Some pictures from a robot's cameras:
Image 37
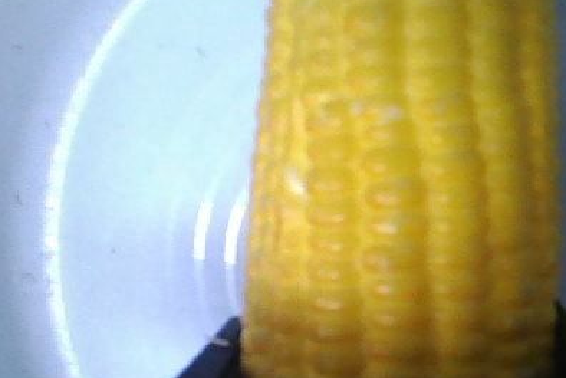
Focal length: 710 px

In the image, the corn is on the right.
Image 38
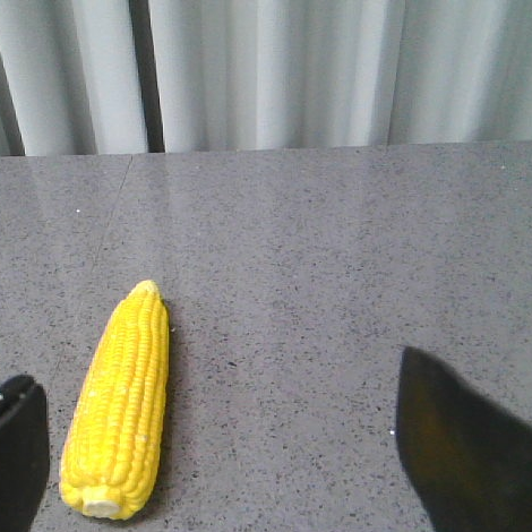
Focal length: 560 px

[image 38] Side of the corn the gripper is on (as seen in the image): right
